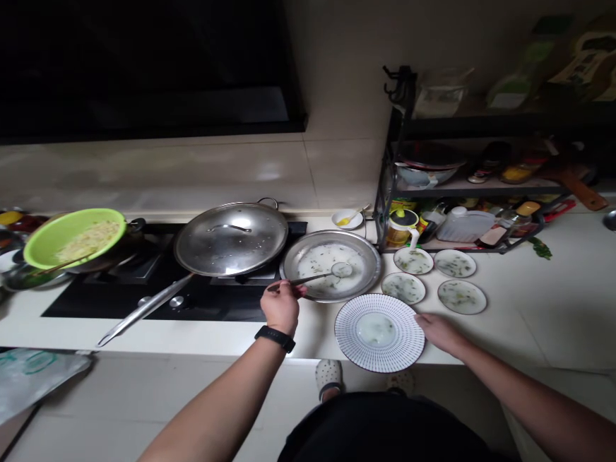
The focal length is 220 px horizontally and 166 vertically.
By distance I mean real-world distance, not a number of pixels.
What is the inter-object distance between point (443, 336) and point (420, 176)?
447mm

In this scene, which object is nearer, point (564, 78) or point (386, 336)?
point (564, 78)

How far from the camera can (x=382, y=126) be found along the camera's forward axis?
0.47m

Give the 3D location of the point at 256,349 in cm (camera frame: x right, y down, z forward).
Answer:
(-8.2, 25.5, 37.8)

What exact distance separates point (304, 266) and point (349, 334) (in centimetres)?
28.1

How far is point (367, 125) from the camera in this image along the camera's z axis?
478 mm

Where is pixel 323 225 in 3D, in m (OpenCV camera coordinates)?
(0.061, -0.030, 0.812)

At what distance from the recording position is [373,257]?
638 millimetres

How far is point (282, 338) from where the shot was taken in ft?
1.30

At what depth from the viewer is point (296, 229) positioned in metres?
0.85

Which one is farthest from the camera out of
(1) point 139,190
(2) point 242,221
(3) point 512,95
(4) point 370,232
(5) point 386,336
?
(1) point 139,190

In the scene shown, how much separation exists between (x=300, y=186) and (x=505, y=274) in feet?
2.54

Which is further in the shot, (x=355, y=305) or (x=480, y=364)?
(x=355, y=305)

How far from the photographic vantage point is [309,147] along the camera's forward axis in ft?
3.27

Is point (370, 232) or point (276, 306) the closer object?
point (276, 306)

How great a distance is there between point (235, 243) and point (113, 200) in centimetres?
77.7

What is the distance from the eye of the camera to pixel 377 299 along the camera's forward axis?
568mm

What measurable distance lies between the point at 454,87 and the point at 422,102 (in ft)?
0.16

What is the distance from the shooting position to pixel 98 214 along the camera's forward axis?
78.9 cm

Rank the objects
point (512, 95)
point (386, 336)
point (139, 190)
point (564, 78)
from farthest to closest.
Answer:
1. point (139, 190)
2. point (386, 336)
3. point (512, 95)
4. point (564, 78)

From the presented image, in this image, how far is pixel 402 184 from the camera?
1.540ft

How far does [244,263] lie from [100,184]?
38.83 inches

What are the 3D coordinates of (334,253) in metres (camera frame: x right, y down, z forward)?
(0.093, 0.098, 0.730)
